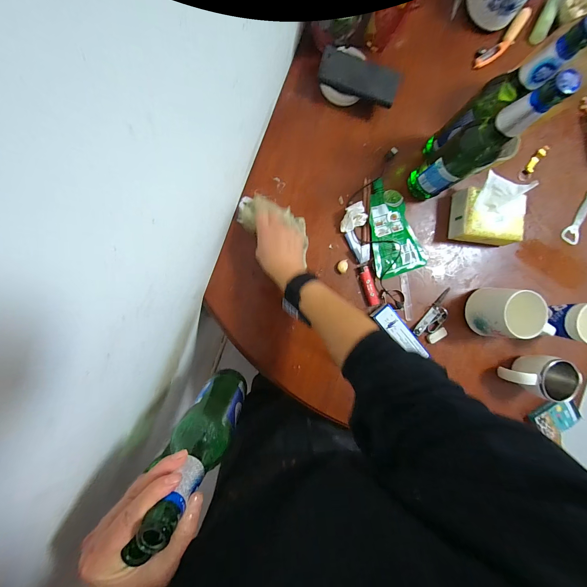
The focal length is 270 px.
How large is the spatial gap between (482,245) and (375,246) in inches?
9.29

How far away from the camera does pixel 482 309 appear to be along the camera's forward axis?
51.3cm

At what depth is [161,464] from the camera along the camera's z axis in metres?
0.257

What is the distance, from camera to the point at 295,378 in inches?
20.85

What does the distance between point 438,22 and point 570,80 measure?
0.404 m

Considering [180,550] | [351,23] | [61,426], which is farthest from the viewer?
[351,23]

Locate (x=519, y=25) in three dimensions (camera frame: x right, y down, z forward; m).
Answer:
(0.450, -0.534, 0.542)

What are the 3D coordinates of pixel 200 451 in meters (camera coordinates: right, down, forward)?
(-0.104, 0.176, 0.297)

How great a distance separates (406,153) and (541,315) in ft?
1.298

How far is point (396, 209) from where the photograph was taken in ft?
1.765

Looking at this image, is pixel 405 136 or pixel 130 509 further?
pixel 405 136

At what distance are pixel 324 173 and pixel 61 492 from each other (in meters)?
0.577

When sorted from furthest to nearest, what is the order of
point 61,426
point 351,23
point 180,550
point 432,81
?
point 432,81, point 351,23, point 180,550, point 61,426

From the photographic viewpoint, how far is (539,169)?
56.3cm

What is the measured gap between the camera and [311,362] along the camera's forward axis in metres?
0.528

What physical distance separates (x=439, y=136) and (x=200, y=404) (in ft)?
1.998

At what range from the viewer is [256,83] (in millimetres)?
429

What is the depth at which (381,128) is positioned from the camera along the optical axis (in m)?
0.543

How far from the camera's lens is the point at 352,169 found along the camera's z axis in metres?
0.537

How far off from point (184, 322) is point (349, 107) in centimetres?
51.5

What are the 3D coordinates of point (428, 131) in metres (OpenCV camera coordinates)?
(0.271, -0.324, 0.543)

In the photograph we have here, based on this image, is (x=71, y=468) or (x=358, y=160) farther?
(x=358, y=160)

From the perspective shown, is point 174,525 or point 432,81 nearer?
point 174,525
